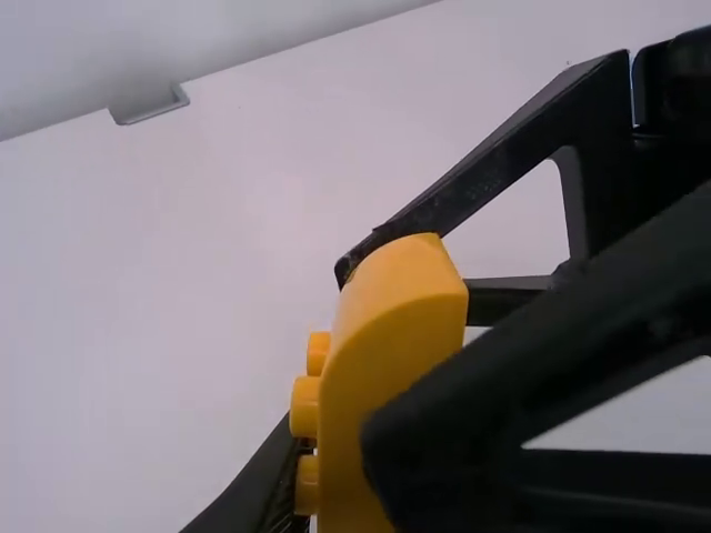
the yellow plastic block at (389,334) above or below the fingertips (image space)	above
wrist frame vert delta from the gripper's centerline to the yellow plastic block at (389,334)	up 38 mm
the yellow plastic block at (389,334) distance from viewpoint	60 mm
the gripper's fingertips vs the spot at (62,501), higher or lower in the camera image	higher
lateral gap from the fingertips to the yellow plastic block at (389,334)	right 3 mm
